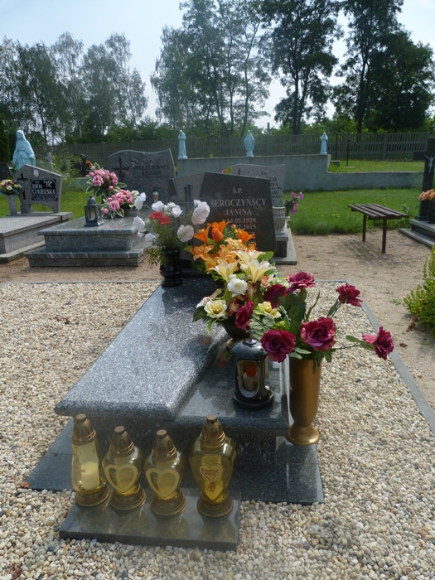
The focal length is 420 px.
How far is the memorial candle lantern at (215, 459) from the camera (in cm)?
135.8
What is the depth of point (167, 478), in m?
1.321
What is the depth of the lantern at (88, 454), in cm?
142.4
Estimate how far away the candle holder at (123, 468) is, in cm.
125.4
